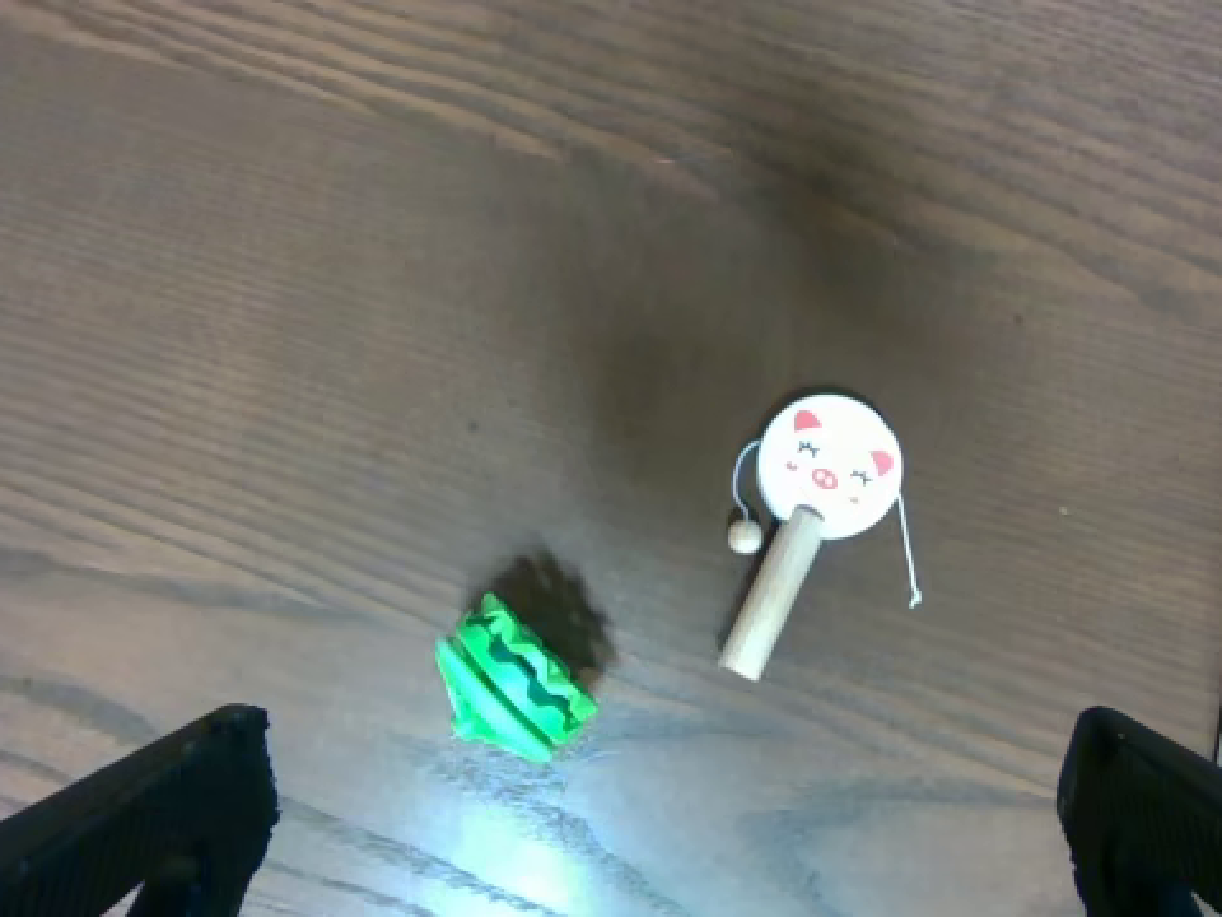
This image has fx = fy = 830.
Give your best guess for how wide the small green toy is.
4.7 cm.
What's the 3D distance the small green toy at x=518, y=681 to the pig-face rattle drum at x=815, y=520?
11.2 cm.
